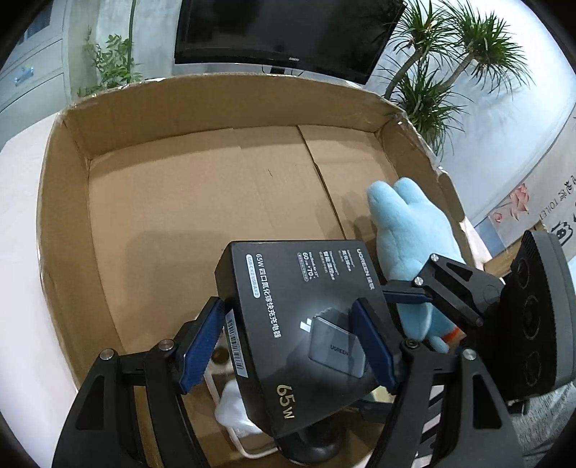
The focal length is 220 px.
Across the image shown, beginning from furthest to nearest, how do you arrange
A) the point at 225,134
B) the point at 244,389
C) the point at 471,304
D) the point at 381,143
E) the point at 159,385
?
the point at 381,143 → the point at 225,134 → the point at 471,304 → the point at 244,389 → the point at 159,385

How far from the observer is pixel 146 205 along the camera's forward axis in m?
0.162

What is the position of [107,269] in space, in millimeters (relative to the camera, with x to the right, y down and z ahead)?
(-144, 26, 132)

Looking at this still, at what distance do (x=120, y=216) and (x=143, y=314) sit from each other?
8.3cm

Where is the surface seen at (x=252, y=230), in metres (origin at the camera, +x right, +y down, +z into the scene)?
(-0.031, -0.007, 0.198)

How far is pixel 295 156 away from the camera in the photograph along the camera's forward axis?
9.64 inches

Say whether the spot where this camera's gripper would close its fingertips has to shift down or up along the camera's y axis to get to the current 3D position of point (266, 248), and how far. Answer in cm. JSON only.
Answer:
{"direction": "up", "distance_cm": 2.9}

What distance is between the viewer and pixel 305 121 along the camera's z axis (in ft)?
0.851

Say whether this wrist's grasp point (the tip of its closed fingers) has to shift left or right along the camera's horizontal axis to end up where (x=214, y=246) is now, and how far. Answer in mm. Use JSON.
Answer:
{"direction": "left", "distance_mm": 61}

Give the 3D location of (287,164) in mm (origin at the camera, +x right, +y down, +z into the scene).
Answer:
(1, -82, 237)

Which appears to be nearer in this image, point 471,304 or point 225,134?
point 471,304

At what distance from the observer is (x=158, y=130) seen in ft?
0.558

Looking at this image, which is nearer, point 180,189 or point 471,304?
point 471,304

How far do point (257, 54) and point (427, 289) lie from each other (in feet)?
3.435

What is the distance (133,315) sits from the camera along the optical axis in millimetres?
132

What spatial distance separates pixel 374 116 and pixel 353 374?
0.340 m

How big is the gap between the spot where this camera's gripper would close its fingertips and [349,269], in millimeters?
42

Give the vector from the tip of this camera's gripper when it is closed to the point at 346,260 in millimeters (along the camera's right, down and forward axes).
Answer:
(38, -20, 3)

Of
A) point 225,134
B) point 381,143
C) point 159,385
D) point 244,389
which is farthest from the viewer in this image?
point 381,143

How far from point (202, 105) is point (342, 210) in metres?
0.189

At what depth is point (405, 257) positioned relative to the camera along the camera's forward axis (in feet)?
0.587

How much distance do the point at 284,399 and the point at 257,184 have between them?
18.6cm

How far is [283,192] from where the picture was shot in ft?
0.733

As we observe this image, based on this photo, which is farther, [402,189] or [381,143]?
[381,143]

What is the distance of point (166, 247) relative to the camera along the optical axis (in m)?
0.161

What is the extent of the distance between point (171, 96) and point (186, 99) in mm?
15

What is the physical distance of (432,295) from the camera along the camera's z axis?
141mm
